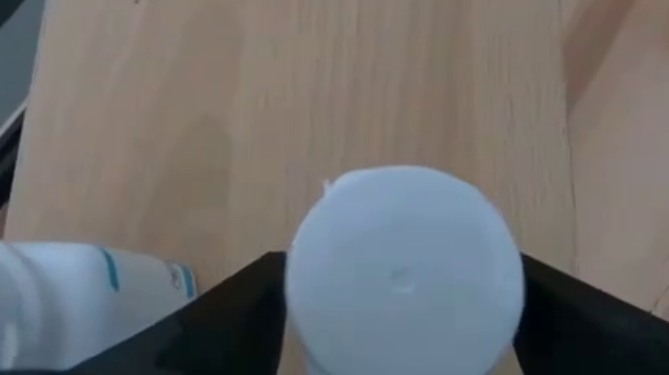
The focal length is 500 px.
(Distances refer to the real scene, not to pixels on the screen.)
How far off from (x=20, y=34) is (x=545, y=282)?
1.625 meters

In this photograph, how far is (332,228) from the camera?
8.3 cm

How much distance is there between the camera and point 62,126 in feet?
0.615

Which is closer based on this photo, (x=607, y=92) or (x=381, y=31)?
(x=381, y=31)

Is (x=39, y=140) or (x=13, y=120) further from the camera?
(x=13, y=120)

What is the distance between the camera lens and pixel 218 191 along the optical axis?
0.176 metres

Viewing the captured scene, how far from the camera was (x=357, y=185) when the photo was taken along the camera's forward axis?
0.084 m

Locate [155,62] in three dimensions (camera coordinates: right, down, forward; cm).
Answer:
(-6.6, -4.6, 19.0)

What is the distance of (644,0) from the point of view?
1.082 ft

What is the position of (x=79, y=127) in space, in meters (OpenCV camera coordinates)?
(-0.093, -0.022, 0.187)

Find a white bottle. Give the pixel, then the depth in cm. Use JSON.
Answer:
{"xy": [405, 293], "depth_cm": 8.0}

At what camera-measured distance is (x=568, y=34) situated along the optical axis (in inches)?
13.01

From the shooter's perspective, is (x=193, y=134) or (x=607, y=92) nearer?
(x=193, y=134)

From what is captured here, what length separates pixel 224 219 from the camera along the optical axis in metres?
0.173

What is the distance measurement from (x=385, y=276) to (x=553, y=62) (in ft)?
0.427

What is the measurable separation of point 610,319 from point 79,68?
193mm

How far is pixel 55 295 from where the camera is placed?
0.104 metres

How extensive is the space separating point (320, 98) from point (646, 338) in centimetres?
13.4
